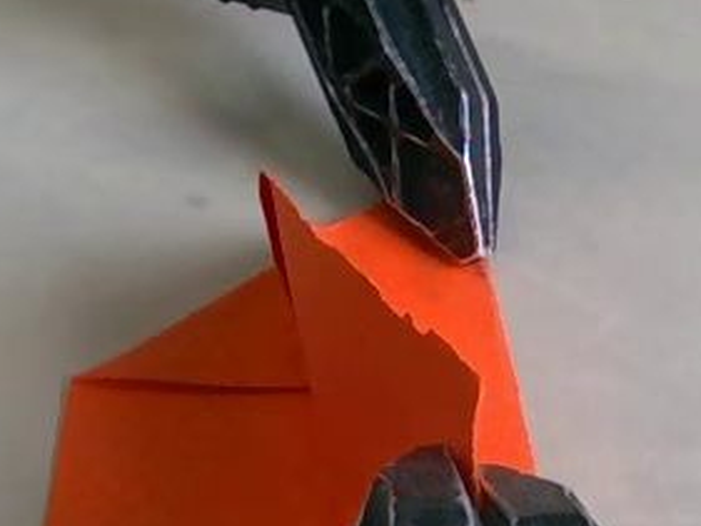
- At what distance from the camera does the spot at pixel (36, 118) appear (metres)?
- 0.187 m
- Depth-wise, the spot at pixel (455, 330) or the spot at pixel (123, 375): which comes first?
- the spot at pixel (123, 375)
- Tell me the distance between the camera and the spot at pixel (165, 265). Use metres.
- 0.167 m
